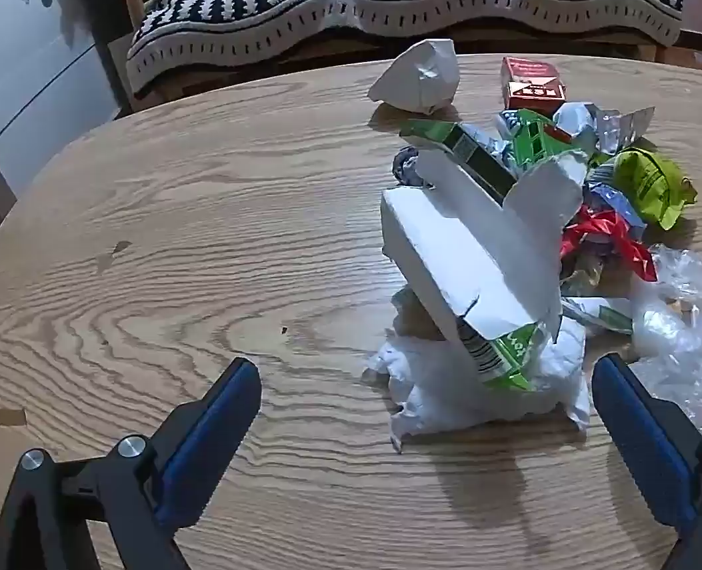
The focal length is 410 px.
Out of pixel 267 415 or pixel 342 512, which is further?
pixel 267 415

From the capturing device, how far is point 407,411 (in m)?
0.18

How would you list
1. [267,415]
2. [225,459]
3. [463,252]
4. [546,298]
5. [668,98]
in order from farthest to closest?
[668,98] → [267,415] → [463,252] → [546,298] → [225,459]

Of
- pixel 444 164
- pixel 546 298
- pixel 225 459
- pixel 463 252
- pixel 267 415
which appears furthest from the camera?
pixel 267 415

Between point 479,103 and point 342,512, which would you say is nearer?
point 342,512

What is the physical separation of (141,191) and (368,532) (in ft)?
1.19

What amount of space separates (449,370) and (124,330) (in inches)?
8.88

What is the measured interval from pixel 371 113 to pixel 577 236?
0.25 meters

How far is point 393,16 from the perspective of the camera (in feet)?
2.77

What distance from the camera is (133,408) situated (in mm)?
226

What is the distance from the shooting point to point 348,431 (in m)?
0.20

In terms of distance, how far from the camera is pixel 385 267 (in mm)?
258

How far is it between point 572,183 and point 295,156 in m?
0.28

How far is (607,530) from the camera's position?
0.14 m

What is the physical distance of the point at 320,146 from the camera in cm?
35.5

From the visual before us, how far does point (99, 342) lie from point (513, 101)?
1.314 ft

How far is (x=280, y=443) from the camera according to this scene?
0.20m

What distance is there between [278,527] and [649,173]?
296 mm

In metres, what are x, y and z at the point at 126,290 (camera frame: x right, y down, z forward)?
(-0.178, 0.008, 0.288)

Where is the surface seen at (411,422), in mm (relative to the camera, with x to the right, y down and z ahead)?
(26, 65, 183)

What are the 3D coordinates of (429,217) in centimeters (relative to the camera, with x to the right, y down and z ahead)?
(3.3, -2.9, 17.1)

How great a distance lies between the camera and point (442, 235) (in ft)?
0.54
